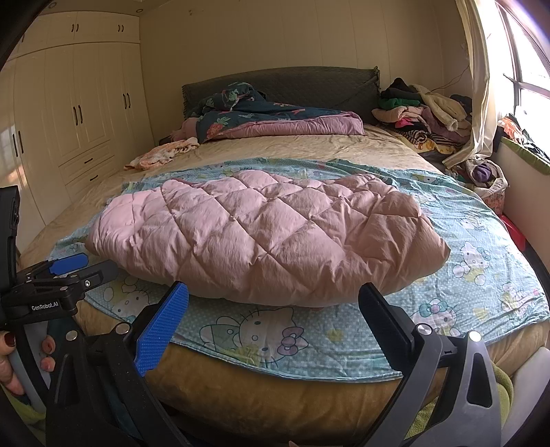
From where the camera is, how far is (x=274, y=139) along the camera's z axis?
121.8 cm

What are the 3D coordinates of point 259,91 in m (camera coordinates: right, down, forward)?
(-0.145, -1.359, 1.826)

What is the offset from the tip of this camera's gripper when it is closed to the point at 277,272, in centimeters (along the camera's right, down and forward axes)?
(0.3, 1.2, 8.5)

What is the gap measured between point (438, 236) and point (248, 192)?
0.891 ft

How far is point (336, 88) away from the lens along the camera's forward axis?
1.694 meters

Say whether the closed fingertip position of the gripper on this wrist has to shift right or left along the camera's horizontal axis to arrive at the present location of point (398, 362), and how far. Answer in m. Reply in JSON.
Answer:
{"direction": "right", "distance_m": 0.050}

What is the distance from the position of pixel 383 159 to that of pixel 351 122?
61.1cm

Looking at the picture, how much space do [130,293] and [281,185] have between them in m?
0.328

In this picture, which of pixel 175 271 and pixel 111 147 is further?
pixel 111 147

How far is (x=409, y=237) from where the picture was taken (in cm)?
19.0

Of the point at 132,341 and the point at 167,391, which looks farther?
the point at 167,391

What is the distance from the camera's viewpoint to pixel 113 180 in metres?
0.990

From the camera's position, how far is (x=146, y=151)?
7.872 ft

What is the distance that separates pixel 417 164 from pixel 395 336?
3.016ft

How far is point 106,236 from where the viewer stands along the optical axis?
27.0cm

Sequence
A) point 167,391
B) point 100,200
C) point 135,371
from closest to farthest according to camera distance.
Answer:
point 135,371, point 167,391, point 100,200

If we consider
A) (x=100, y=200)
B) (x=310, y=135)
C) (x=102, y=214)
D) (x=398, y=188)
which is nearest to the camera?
(x=102, y=214)

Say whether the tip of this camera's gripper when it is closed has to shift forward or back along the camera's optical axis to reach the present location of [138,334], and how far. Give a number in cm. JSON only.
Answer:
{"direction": "back", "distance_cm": 6.3}

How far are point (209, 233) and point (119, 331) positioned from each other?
0.194m

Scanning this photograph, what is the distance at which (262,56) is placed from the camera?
5.822 feet

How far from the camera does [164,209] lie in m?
0.317

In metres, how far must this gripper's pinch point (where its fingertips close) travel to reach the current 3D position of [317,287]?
0.093

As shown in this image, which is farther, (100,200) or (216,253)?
(100,200)

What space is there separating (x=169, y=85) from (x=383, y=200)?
114.32 inches

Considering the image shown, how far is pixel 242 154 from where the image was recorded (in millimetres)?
978

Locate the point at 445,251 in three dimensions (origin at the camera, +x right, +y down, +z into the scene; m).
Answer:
(0.183, 0.027, 0.168)

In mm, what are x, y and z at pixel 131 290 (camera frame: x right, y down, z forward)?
(-248, 113, 295)
